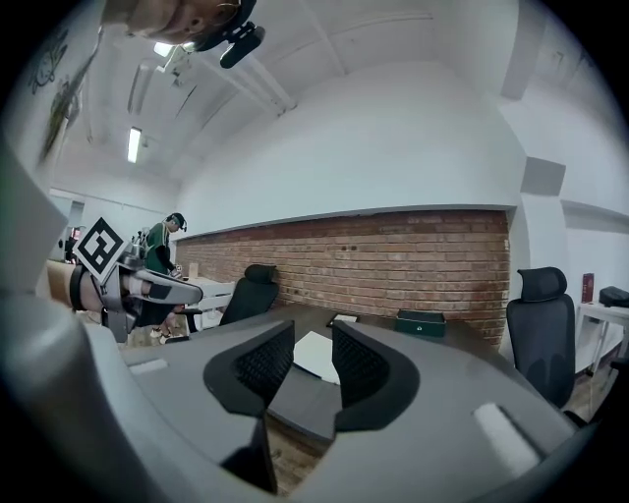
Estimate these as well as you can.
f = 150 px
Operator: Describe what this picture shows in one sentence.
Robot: A fisheye view from a gripper with two black fingers shows a grey desk in an office with black chairs, a dark green box, a brick wall section and a person standing in the background.
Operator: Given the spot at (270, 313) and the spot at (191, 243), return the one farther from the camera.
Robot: The spot at (191, 243).
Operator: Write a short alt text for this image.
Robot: Wide-angle gripper view of an office desk and chairs in front of a wall that is part brick, part white.
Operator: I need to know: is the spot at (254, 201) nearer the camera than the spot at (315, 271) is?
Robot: No.
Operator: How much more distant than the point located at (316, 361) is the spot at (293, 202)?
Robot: 26.6 inches.
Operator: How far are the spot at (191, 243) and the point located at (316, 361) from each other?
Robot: 127.8 inches.
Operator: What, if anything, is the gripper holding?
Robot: Nothing, its jaws are open.
